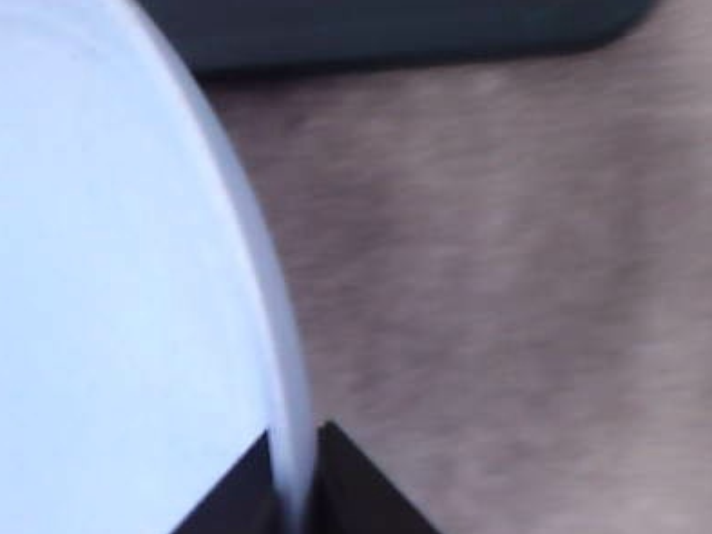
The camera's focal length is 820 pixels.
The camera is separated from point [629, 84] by 209 mm.
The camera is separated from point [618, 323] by 203 mm.
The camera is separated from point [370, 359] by 227 mm.
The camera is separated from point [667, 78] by 205 mm.
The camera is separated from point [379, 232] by 231 mm.
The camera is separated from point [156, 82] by 94 mm.
